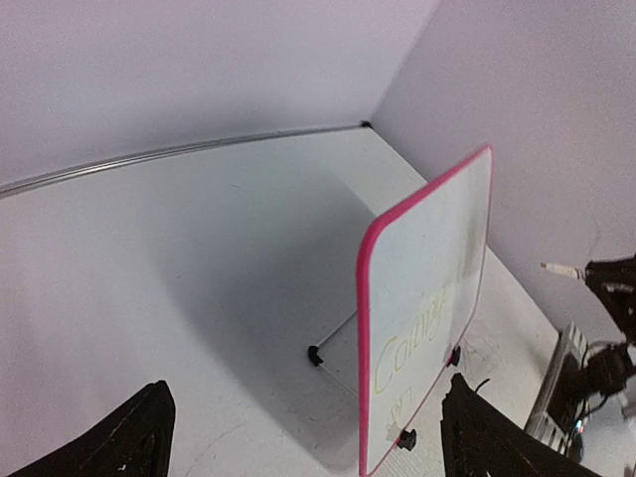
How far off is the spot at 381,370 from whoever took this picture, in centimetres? The camera is 22.4 centimetres from the spot at 381,370.
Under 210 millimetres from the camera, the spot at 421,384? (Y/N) N
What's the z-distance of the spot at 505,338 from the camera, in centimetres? Maybe 53.4 centimetres.
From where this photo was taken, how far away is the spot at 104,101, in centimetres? Somewhere near 41.6 centimetres.
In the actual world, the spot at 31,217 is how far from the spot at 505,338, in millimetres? My estimate is 789 millimetres.
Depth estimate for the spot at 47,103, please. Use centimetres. 35.2 centimetres, roughly.
